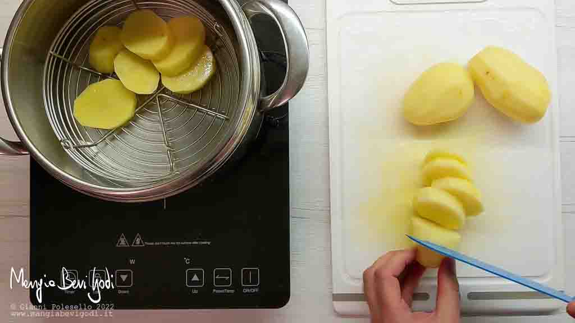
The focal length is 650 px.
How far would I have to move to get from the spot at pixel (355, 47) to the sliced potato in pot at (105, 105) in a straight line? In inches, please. 11.3
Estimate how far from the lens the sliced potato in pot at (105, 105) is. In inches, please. 27.5
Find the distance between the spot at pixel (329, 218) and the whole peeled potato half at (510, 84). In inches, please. 9.8
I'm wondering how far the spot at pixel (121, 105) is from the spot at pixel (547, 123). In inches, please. 18.6
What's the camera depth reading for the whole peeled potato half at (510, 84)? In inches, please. 27.5
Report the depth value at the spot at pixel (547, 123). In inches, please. 29.2
